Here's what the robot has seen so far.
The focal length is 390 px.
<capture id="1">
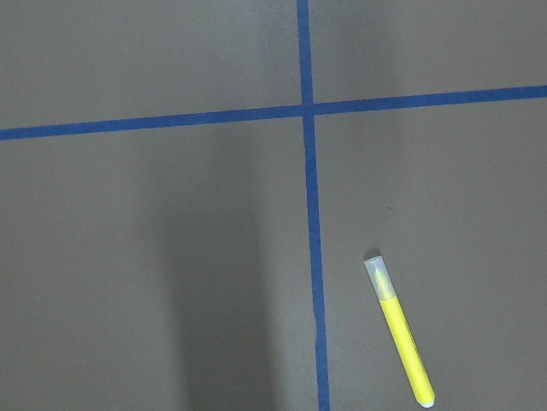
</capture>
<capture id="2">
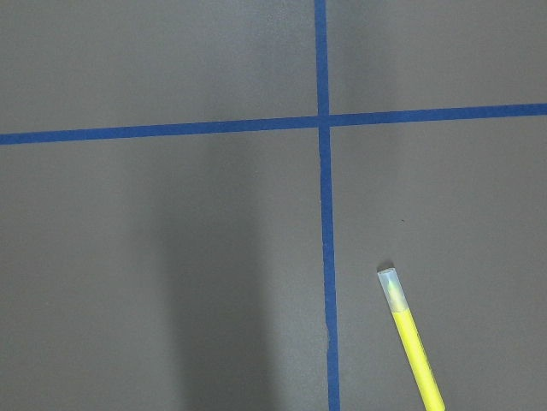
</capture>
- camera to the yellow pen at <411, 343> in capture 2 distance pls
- 13.5 in.
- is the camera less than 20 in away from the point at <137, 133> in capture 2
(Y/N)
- Y.
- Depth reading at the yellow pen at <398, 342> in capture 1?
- 13.4 in.
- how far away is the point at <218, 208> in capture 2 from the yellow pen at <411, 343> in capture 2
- 8.2 in.
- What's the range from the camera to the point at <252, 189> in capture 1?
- 14.0 in.
